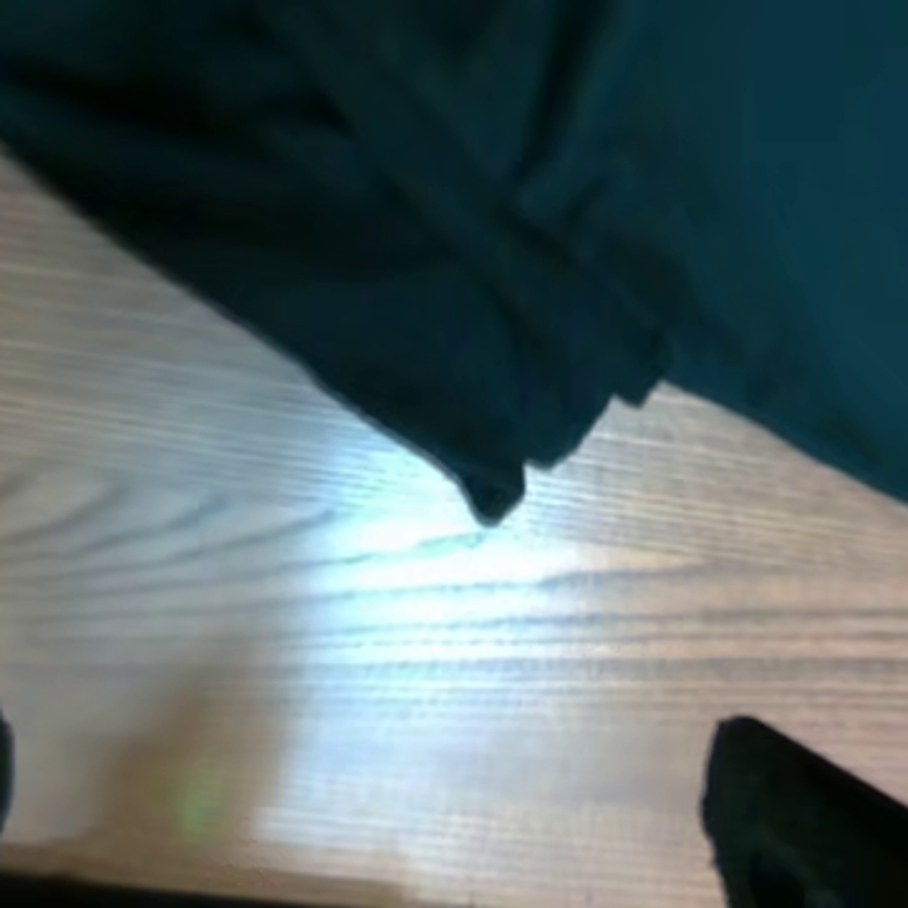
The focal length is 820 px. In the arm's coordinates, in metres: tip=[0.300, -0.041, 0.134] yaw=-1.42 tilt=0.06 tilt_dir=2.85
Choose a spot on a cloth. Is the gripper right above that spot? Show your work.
Cloth: pixel (800, 205)
Spot straight below the gripper: (374, 325)
Error right in the image ≈ 0.103 m
Error up in the image ≈ 0.034 m
Image right, in the arm's axes = (cos(yaw), sin(yaw)) = (cos(-1.42), sin(-1.42)) = (0.150, -0.989)
Image up, in the arm's axes = (-sin(yaw), cos(yaw)) = (0.989, 0.150)
Move = error right * image right + error up * image up = 0.103 * (0.150, -0.989) + 0.034 * (0.989, 0.150) = (0.049, -0.097) m
New position = tip + move = (0.300, -0.041) + (0.049, -0.097) = (0.349, -0.138) m
Length of the move = sqrt(0.049^2 + (-0.097)^2) = 0.109 m
Lined up (within 0.02 m)? 0.109 >= 0.02, so no
